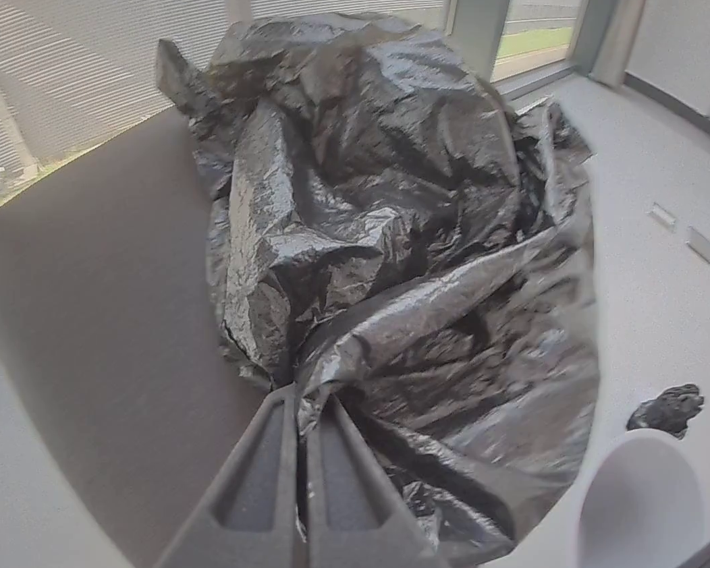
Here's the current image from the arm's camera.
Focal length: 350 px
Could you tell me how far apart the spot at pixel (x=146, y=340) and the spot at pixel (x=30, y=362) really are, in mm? 69
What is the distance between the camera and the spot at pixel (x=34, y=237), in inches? 6.6
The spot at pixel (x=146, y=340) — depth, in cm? 14.4
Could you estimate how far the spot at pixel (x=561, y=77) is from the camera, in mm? 1658
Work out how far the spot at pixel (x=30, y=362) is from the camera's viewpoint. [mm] 131
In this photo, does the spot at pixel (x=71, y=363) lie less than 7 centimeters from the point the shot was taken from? No.
